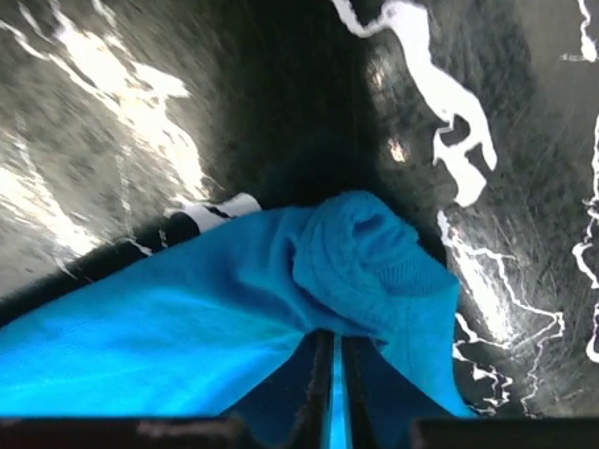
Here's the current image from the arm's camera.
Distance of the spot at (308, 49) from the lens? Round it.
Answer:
Approximately 4 inches.
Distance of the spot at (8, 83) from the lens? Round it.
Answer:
Approximately 4 inches.
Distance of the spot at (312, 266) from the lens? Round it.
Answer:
Approximately 5 inches.
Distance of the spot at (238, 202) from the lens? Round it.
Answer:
Approximately 5 inches.
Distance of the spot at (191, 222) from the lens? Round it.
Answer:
Approximately 5 inches.
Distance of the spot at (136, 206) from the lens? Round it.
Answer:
Approximately 5 inches.
